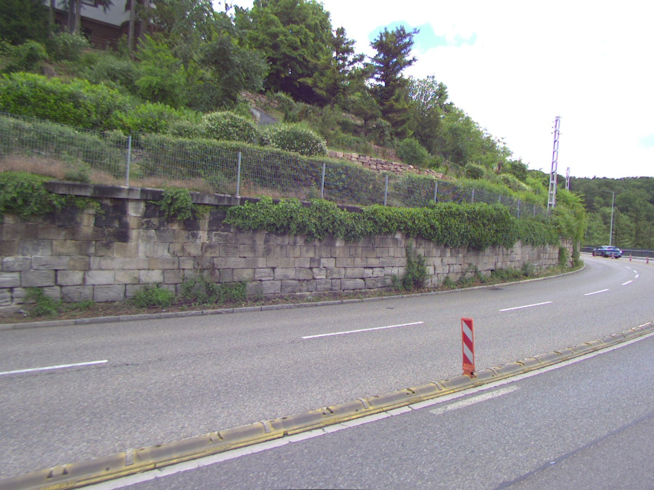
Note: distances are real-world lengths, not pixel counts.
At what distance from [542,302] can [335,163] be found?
714 cm

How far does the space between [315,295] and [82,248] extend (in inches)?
223

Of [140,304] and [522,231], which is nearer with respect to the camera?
[140,304]

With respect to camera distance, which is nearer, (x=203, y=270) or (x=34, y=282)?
(x=34, y=282)

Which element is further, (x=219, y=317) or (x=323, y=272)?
(x=323, y=272)

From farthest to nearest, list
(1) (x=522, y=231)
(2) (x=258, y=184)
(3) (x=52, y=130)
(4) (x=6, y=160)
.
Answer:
(1) (x=522, y=231), (2) (x=258, y=184), (3) (x=52, y=130), (4) (x=6, y=160)

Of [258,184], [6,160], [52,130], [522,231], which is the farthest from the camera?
[522,231]

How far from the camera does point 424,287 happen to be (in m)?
13.8

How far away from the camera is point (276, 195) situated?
1093 cm

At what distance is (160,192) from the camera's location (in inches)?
351

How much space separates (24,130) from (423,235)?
450 inches

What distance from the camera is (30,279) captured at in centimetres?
791

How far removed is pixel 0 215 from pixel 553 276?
70.5 feet

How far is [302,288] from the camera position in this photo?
11252 mm

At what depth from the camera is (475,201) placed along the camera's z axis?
15783mm

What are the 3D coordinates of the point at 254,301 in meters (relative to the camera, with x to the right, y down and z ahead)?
(-1.82, 1.36, 10.01)

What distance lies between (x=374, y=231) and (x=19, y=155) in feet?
29.8

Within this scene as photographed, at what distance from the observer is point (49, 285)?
810 cm

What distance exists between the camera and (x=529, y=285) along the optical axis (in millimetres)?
15773

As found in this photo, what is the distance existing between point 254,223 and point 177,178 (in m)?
2.12

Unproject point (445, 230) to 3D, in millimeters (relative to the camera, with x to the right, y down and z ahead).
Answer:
(4290, -500, 14648)

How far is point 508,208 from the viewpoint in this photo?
19.2m

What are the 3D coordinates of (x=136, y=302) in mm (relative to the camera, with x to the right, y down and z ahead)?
(-4146, 1211, 8715)
